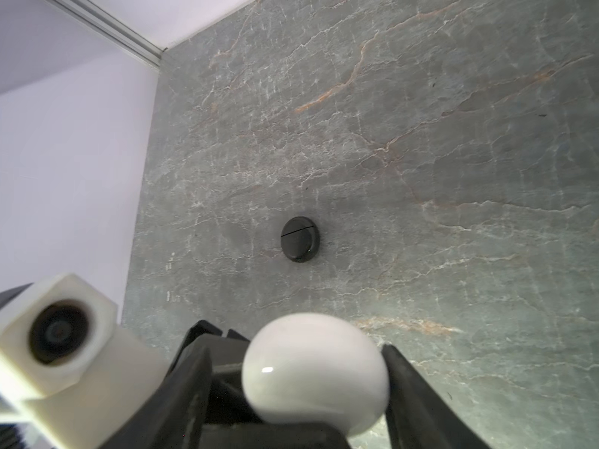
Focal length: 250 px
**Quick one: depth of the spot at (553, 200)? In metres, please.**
0.190

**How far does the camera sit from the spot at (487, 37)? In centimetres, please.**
22.1

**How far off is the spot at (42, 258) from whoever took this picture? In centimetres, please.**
45.4

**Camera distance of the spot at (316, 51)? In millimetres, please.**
320

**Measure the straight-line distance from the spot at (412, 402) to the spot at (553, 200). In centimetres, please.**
20.6

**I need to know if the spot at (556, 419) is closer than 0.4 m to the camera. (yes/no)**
yes

